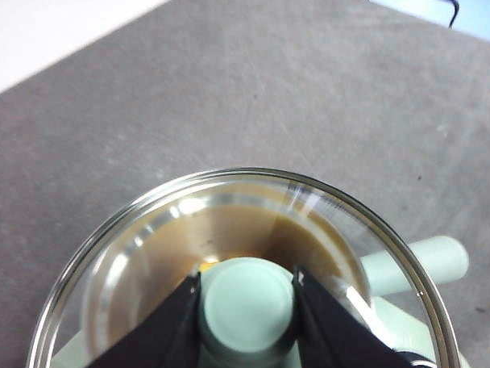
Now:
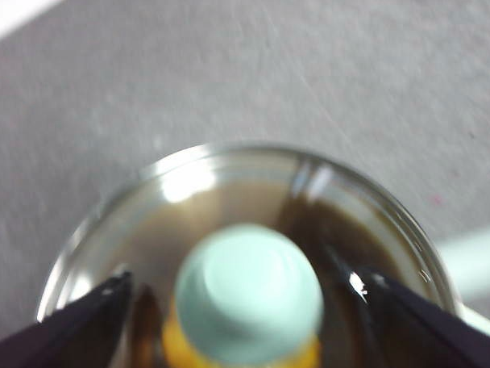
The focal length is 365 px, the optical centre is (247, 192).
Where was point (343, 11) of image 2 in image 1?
[319, 73]
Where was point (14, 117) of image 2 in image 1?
[37, 148]
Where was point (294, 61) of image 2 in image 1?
[277, 112]
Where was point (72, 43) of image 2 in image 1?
[90, 88]
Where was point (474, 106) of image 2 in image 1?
[422, 155]
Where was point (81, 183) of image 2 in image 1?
[94, 205]
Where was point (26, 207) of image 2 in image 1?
[46, 223]
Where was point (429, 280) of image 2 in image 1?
moved
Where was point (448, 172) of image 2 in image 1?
[398, 206]
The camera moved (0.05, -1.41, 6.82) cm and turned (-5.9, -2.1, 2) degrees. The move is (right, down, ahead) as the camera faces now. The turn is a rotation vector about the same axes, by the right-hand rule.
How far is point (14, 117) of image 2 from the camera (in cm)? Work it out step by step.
Same point in image 1: (37, 148)
Lens distortion: small
Without the rotation = (37, 148) rotated by (5.9, 2.1, -2) degrees = (49, 118)
Shift in x = 49 - 14 = 35 px
Pixels from centre = 49 - 247 = -198 px
Depth = (focal length × move right - pixels from centre × move ahead) / shift = (365 × 0.05 - (-198) × 6.82) / 35 = (18.25 - (-1350.36)) / 35 = 1368.61 / 35 = 39.1 cm
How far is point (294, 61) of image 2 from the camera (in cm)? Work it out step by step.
Same point in image 1: (277, 112)
Lens distortion: small
Without the rotation = (277, 112) rotated by (5.9, 2.1, -2) degrees = (288, 70)
Shift in y = 70 - 61 = 9 px, too small to triangulate
Estimated depth ≈ 42.3 cm
